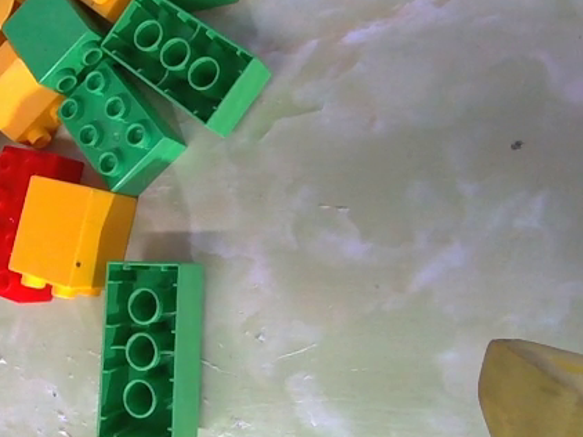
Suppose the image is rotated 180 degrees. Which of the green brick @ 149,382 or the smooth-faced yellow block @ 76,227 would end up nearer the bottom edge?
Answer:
the smooth-faced yellow block
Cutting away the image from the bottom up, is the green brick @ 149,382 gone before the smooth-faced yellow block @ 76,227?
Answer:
yes
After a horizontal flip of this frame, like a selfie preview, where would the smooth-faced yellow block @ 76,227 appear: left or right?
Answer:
right
